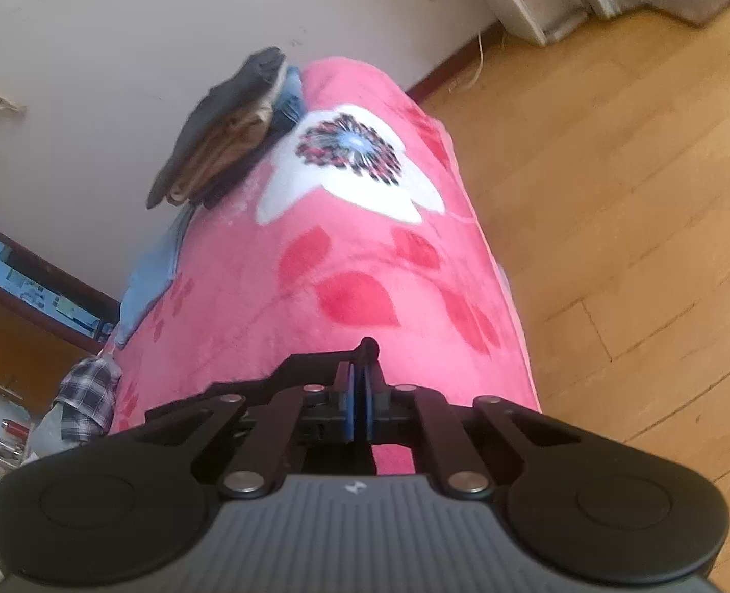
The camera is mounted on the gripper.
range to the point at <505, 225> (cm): 80
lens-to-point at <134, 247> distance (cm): 165
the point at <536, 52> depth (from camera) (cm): 97
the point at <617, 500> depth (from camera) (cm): 5
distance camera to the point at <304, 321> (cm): 22
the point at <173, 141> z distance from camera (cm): 131
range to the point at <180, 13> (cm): 94
